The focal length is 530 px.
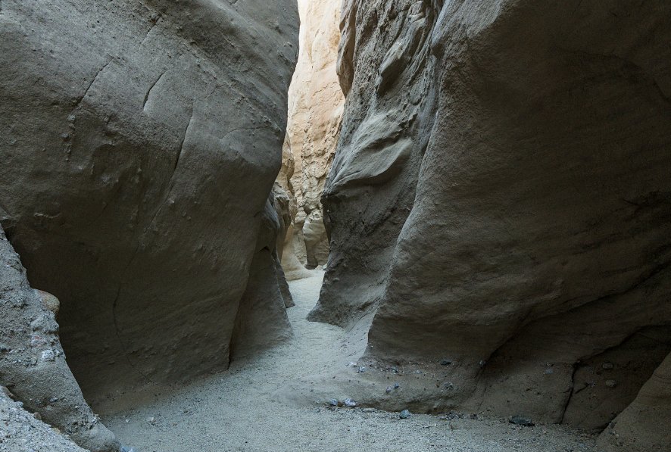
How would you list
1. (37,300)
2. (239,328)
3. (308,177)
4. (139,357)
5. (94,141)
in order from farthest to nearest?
(308,177) → (239,328) → (139,357) → (94,141) → (37,300)

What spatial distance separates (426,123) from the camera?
16.1 ft

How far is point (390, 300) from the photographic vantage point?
355 cm

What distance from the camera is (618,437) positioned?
2608 millimetres

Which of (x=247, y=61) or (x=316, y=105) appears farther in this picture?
(x=316, y=105)

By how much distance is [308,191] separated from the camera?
57.3 ft

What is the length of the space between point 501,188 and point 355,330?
231 cm

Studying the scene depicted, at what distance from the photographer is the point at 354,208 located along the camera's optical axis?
19.7ft

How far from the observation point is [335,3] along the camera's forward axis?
69.1 feet

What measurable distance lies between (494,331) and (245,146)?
6.78 ft

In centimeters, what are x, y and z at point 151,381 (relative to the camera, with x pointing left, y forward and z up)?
(123, 351, -103)

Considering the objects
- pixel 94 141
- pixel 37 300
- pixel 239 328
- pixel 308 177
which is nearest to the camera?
pixel 37 300

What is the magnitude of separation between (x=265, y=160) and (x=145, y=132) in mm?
1028

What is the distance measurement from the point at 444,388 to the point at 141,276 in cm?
203

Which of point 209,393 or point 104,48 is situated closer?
point 104,48

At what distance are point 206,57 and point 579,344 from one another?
9.92ft

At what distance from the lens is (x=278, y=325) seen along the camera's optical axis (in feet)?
16.0

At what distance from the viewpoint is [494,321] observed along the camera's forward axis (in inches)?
129

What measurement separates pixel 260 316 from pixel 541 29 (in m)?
3.32

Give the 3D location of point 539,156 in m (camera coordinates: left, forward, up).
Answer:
(-1.14, 2.94, 0.39)

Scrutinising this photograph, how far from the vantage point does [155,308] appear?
11.4 feet

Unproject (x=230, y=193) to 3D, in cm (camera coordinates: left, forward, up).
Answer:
(73, 368, 23)

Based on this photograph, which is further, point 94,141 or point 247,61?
point 247,61
